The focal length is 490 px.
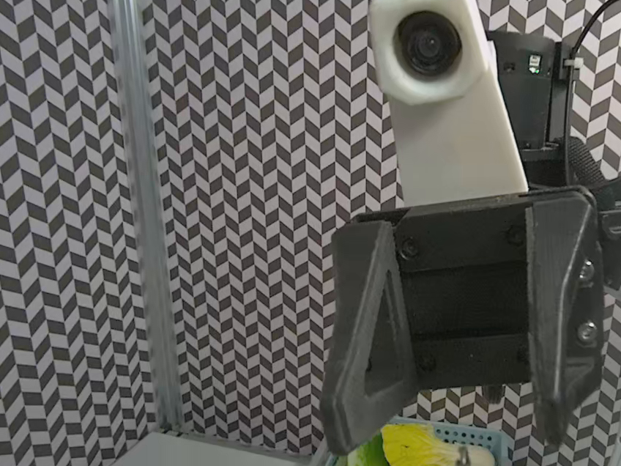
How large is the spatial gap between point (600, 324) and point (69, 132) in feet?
2.44

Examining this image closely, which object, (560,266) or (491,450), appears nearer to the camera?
(560,266)

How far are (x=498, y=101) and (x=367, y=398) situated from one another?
0.10 meters

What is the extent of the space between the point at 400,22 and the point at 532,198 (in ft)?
0.24

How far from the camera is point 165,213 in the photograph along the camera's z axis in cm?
88.5

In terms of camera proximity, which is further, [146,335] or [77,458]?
[146,335]

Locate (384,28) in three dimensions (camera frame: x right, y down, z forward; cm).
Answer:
(2.4, -5.8, 15.0)

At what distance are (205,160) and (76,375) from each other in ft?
1.13

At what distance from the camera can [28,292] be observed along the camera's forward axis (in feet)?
2.46

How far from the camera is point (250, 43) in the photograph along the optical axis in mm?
755

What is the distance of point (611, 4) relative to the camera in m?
0.53

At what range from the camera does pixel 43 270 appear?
0.76 metres

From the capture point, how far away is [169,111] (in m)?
0.83

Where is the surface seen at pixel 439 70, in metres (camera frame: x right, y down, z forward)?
(0.042, -0.049, 0.153)

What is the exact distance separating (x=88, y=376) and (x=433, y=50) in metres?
0.82

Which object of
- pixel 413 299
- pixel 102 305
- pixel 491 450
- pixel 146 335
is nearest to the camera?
pixel 413 299

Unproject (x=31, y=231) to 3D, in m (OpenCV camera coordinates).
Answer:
(-0.335, 0.000, 0.739)

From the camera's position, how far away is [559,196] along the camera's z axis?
16.3 cm

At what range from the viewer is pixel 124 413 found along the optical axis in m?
0.91

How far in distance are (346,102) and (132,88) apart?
32.2cm

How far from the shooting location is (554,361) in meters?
0.12

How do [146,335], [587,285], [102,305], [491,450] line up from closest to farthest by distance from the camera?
[587,285] → [491,450] → [102,305] → [146,335]

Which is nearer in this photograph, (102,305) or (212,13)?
(212,13)
